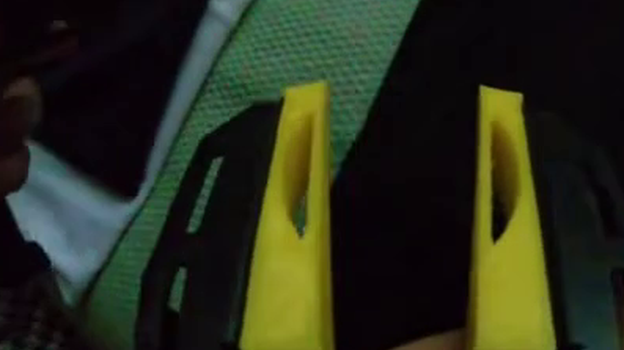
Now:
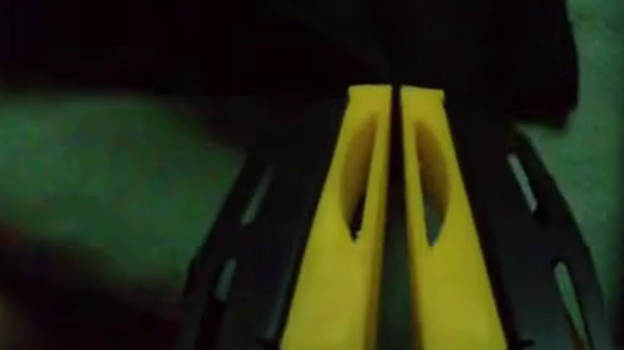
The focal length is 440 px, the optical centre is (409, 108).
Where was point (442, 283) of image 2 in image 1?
moved
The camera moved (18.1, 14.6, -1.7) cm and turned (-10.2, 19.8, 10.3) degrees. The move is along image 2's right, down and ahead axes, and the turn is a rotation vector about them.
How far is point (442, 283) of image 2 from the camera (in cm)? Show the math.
Match in image 1: it moved, so can't triangulate
Estimated depth ≈ 7.0 cm
